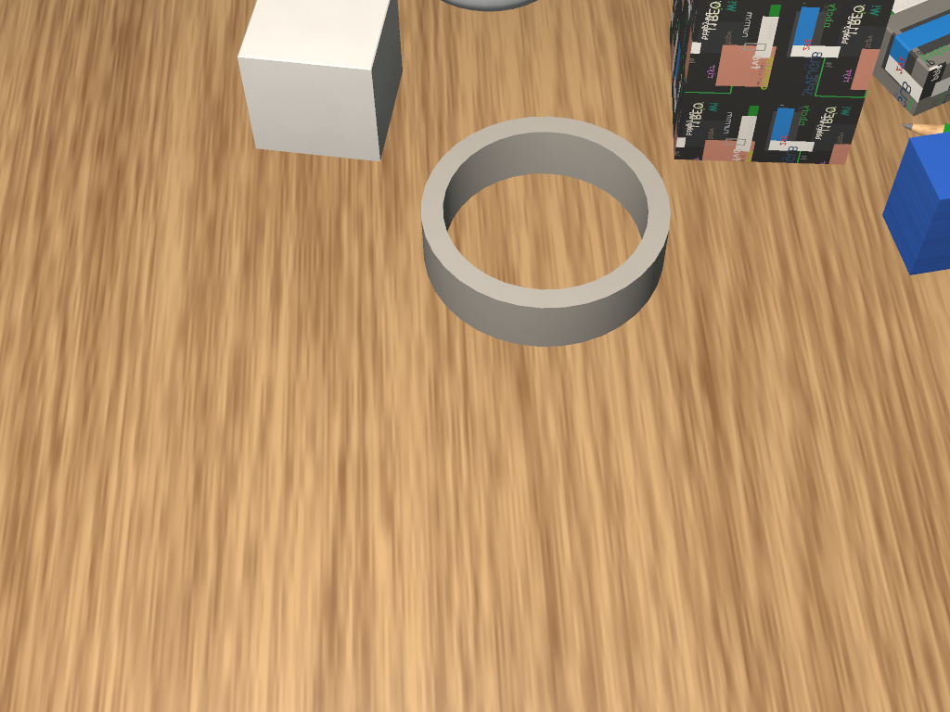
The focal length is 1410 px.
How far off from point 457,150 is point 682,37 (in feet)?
0.327

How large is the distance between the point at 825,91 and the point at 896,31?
0.062m

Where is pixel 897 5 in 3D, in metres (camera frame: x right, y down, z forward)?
(0.173, -0.144, 0.578)

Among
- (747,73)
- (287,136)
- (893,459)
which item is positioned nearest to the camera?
(893,459)

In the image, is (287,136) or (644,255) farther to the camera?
(287,136)

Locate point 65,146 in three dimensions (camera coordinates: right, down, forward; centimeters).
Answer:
(-16.7, -8.5, 57.5)

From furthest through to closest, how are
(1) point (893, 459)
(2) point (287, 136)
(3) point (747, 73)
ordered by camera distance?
(2) point (287, 136), (3) point (747, 73), (1) point (893, 459)

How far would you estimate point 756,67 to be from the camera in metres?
0.523

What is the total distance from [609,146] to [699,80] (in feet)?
0.135

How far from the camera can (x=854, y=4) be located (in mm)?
496

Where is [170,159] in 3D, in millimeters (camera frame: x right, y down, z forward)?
(-123, -79, 570)

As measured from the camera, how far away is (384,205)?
556 mm

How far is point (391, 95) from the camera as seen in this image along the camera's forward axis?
0.577 m

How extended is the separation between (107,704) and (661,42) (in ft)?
1.155

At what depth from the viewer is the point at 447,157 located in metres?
0.537

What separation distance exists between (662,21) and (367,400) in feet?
0.746

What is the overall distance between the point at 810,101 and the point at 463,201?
13.8cm

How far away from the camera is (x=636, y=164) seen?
53.4 cm

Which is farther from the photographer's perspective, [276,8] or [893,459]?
[276,8]

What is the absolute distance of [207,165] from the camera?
0.568 metres

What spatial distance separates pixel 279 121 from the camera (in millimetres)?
557

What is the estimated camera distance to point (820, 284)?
20.92 inches

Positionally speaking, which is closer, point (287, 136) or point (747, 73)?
point (747, 73)
